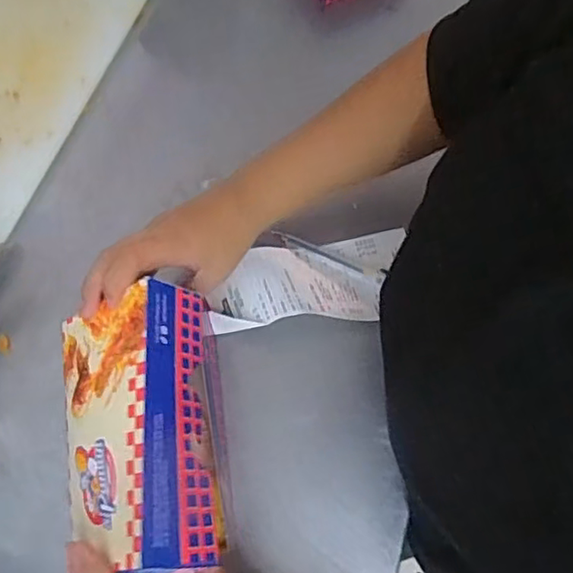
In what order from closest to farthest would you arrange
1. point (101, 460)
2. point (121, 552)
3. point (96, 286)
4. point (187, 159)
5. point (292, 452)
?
1. point (121, 552)
2. point (101, 460)
3. point (96, 286)
4. point (292, 452)
5. point (187, 159)

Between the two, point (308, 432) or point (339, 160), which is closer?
point (339, 160)

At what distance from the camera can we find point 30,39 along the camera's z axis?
0.570m

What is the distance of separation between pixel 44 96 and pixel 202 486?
407 mm

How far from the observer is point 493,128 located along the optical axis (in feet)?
1.267

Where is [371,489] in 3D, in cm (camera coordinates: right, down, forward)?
(6.6, 15.6, 47.4)

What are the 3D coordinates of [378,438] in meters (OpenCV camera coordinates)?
(0.073, 0.119, 0.483)

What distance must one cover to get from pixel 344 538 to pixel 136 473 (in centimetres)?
19.0

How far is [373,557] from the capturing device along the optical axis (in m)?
0.461

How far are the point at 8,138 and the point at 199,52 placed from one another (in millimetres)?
211

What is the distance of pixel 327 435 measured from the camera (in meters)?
0.485

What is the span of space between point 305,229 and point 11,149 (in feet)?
0.950

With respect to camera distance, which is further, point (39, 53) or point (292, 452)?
point (39, 53)

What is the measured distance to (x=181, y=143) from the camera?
575 millimetres

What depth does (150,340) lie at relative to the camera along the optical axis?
1.277 ft

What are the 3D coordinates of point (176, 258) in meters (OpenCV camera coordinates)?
(-0.080, -0.022, 0.429)

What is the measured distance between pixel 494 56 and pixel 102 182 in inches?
13.89

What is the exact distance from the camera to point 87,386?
419 millimetres

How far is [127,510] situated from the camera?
13.98 inches

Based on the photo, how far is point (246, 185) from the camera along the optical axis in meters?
0.445

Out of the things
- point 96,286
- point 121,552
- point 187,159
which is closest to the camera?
point 121,552

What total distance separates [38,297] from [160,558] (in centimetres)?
27.5

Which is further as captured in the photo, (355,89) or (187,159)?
(187,159)
